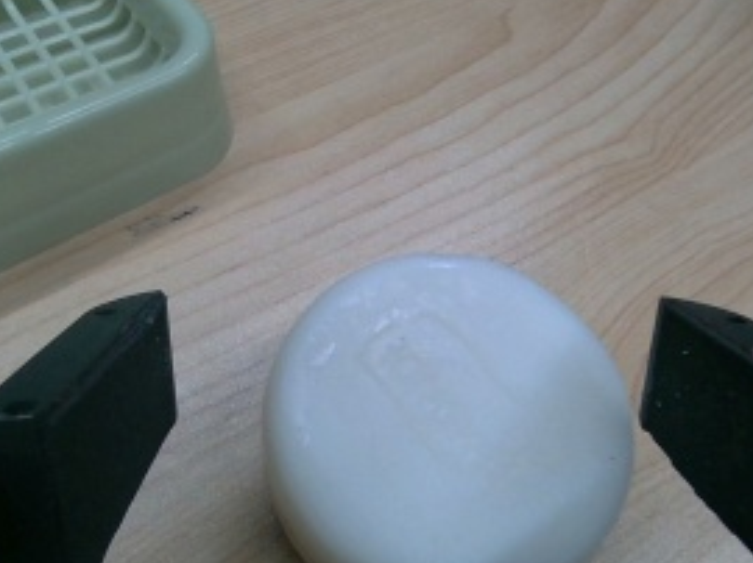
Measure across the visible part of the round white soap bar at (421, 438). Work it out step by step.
Physical span ≈ 6.2 cm
Endpoints: (266, 438), (631, 438)
Apparent span = 631 - 266 = 365 px
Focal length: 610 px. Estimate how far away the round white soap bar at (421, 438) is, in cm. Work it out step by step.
Distance from the camera = focal length × physical span / apparent span = 610 × 6.2 / 365 = 10.4 cm
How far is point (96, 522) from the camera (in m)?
0.07
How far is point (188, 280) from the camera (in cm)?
15.1
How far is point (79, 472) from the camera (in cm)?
6.6
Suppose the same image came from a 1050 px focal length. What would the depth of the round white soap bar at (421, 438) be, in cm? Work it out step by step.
Distance from the camera = focal length × physical span / apparent span = 1050 × 6.2 / 365 = 17.8 cm
